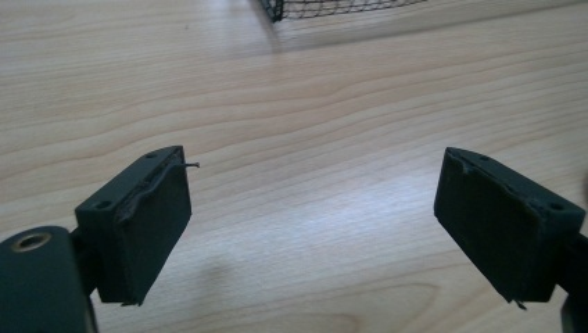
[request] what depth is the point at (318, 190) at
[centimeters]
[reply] 15.4
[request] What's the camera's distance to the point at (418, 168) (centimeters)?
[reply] 16.7
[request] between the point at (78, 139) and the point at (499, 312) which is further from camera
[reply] point at (78, 139)
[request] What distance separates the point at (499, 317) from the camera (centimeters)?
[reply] 12.8
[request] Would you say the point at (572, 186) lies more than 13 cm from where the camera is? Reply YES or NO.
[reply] YES
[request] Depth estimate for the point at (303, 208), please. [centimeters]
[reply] 14.8
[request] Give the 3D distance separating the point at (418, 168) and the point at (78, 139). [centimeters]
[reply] 18.4
